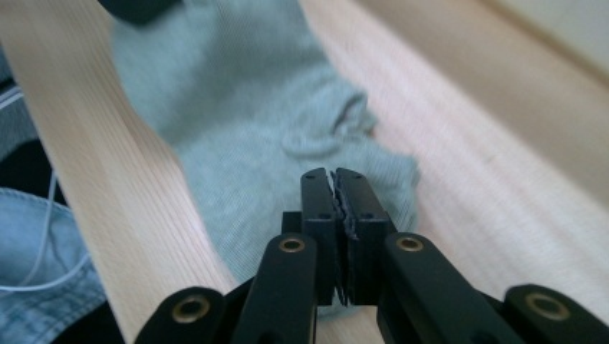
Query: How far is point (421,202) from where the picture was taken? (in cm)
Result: It's 12 cm away.
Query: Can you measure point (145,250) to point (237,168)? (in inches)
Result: Somewhere around 2 in.
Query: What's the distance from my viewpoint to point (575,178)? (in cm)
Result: The camera is 12 cm from point (575,178).
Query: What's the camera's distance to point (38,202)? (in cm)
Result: Roughly 22 cm.
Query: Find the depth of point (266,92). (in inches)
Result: Around 5 in.
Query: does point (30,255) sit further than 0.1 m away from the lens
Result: yes
